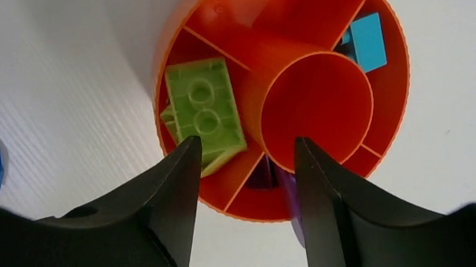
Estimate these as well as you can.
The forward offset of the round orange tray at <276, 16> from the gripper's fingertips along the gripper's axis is 12.7 centimetres.
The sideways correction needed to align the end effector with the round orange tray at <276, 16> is 2.0 centimetres to the right.
